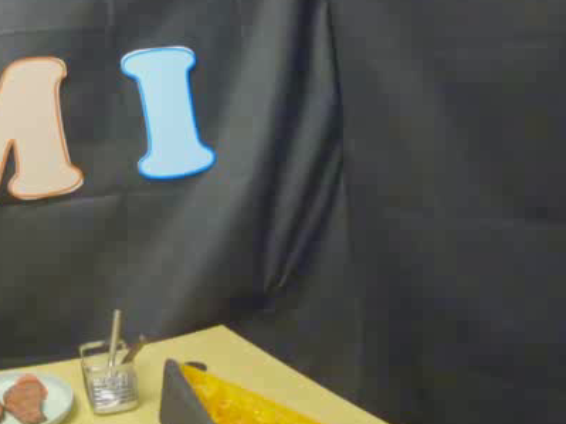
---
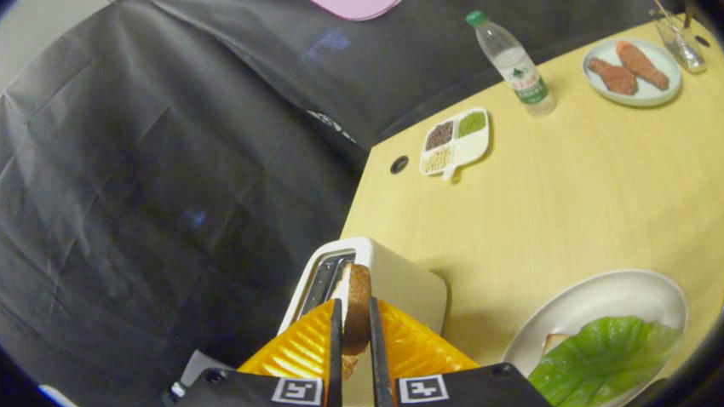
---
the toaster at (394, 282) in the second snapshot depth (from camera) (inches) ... 10.5
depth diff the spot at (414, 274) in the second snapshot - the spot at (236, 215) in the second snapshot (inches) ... -19.0
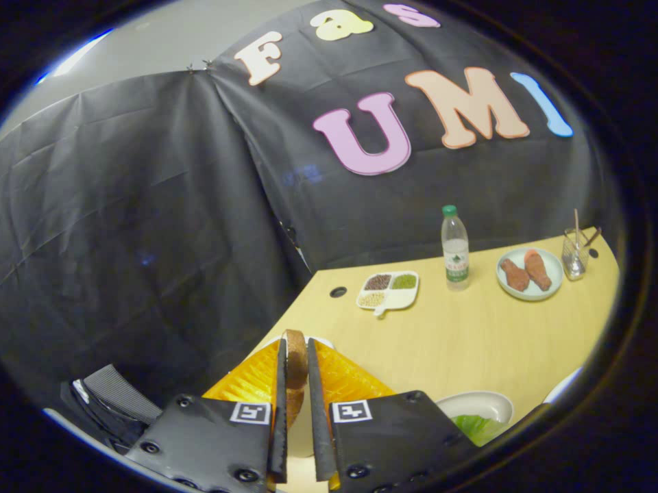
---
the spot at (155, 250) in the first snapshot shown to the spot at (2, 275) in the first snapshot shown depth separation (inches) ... 6.9
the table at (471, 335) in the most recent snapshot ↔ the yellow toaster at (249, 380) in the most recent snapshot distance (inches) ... 17.1
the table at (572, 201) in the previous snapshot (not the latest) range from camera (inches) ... 11.1
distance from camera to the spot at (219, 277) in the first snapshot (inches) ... 40.4
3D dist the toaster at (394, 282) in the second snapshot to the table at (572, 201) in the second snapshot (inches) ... 9.9
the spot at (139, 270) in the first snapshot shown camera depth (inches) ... 37.8
